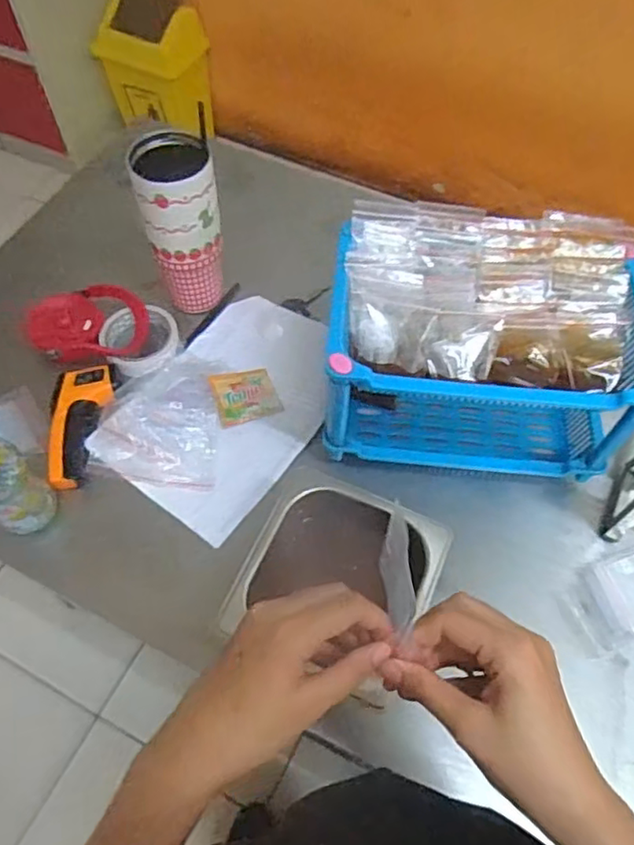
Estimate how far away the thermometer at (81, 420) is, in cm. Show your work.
Endpoints: (98, 364), (55, 490)
Actual size ≈ 15.5 cm
Size in the image = √((98 − 55)² + (490 − 364)²) = 133 px
Focal length ≈ 630 px
Distance from the camera = focal length × actual size ÷ size in the image = 630 × 15.5 ÷ 133 = 73.4 cm
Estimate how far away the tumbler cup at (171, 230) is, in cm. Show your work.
Endpoints: (161, 130), (206, 312)
Actual size ≈ 22.7 cm
Size in the image = √((206 − 161)² + (312 − 130)²) = 187 px
Distance from the camera = focal length × actual size ÷ size in the image = 630 × 22.7 ÷ 187 = 76.5 cm
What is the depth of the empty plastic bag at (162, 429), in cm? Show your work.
Endpoints: (86, 440), (218, 440)
Actual size ≈ 15.6 cm
Size in the image = 218 − 86 = 132 px
Distance from the camera = focal length × actual size ÷ size in the image = 630 × 15.6 ÷ 132 = 74.5 cm
